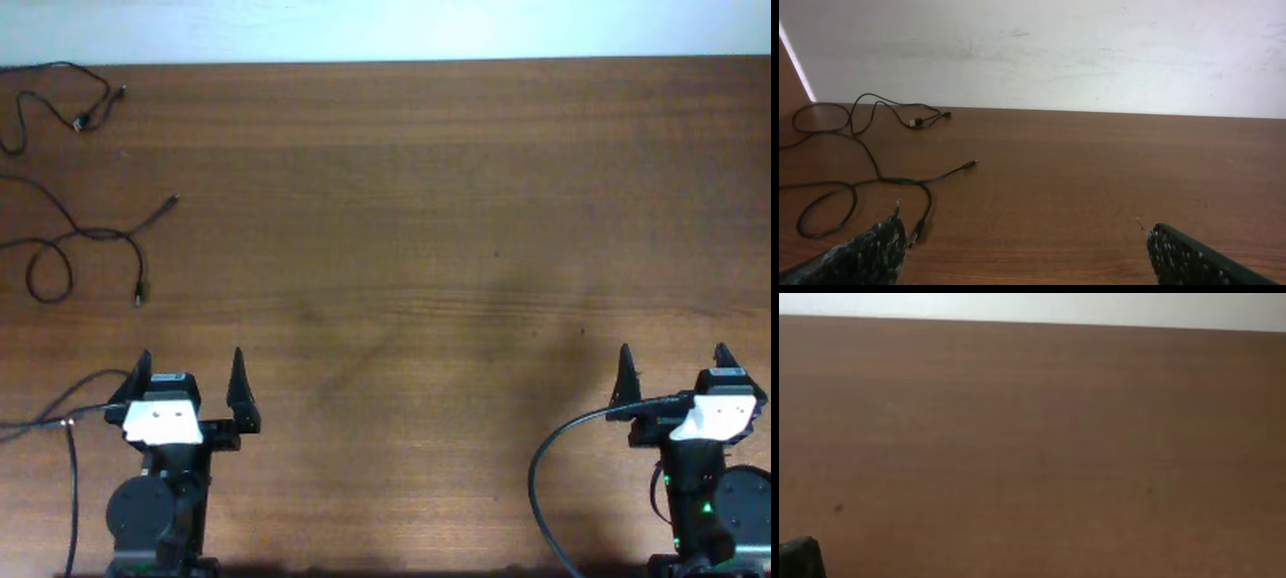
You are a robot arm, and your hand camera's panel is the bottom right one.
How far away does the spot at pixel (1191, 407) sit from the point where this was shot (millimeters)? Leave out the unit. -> 459
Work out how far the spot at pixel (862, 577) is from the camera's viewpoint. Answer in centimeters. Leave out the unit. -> 31.2
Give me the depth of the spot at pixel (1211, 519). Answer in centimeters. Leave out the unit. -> 34.3
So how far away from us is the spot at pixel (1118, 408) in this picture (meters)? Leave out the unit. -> 0.457
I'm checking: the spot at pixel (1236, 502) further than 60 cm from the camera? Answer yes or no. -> No.
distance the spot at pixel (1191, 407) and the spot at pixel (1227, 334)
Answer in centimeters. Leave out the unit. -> 18.8
